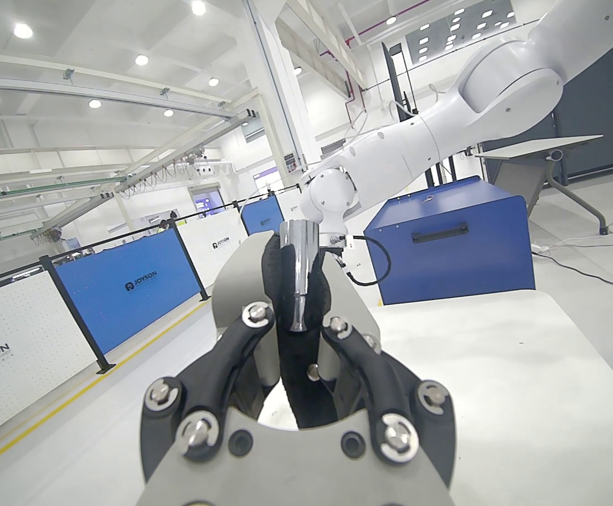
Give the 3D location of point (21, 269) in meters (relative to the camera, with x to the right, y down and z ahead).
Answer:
(-2.370, 0.132, 1.989)

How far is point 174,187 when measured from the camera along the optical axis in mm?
6352

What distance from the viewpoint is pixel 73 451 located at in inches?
55.31

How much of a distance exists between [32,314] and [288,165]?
16.503ft

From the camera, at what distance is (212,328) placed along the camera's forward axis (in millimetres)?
2591

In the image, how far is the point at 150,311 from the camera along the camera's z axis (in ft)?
9.74

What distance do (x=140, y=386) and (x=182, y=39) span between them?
571.5cm

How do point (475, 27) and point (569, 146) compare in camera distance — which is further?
point (475, 27)

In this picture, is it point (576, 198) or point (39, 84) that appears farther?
point (39, 84)

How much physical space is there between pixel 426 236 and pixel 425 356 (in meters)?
0.34

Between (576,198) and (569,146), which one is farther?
(576,198)

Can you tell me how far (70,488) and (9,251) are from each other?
5.01 metres

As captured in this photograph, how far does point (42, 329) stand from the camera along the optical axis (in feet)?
6.69

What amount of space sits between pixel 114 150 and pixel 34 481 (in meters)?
6.38

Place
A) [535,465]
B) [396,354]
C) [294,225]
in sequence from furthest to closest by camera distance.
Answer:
[396,354], [535,465], [294,225]

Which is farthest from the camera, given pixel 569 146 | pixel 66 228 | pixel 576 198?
pixel 66 228

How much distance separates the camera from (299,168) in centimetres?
585.5

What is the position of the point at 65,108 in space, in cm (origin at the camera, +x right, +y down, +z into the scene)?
(-405.2, -244.8, 410.4)

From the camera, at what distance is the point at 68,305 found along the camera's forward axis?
2.24 m

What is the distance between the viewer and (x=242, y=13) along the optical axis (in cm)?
463.1

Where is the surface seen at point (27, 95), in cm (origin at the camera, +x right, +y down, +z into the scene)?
(-415.5, -236.1, 349.2)

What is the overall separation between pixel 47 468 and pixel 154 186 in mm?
5982

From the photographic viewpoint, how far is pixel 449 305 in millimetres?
671
